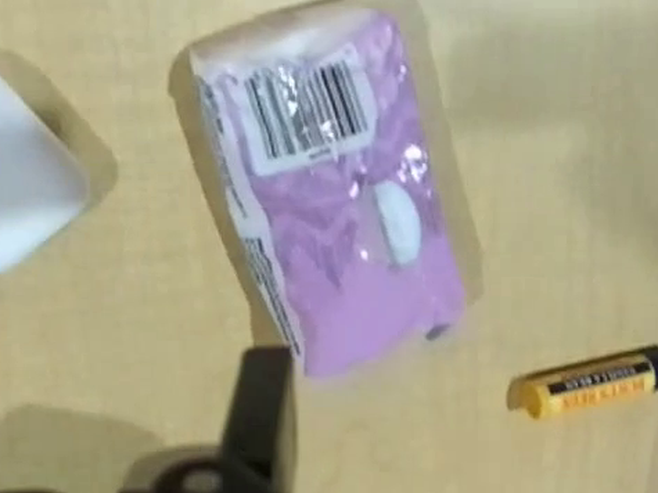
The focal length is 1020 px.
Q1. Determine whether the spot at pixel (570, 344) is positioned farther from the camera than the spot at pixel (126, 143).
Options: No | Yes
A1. Yes

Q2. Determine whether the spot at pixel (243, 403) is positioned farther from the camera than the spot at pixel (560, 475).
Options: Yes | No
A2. No

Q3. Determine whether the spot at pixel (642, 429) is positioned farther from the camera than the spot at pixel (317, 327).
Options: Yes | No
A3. Yes

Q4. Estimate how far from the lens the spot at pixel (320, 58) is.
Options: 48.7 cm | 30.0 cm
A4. 30.0 cm

